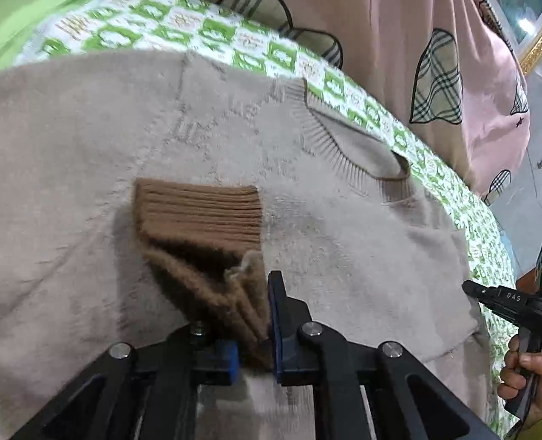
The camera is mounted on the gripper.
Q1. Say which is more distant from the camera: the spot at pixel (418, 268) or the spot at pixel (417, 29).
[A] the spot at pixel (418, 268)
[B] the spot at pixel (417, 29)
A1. B

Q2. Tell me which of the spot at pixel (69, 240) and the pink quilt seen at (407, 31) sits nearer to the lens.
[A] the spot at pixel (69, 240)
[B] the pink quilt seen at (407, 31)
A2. A

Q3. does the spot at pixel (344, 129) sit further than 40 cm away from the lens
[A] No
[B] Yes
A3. A

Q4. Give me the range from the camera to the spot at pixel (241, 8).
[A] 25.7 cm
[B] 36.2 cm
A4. A

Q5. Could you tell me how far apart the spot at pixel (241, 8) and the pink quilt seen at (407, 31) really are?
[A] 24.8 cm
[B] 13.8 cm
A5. A

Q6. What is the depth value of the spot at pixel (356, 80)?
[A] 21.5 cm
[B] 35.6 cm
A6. B

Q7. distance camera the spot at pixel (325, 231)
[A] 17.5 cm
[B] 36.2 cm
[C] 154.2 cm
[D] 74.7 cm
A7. A

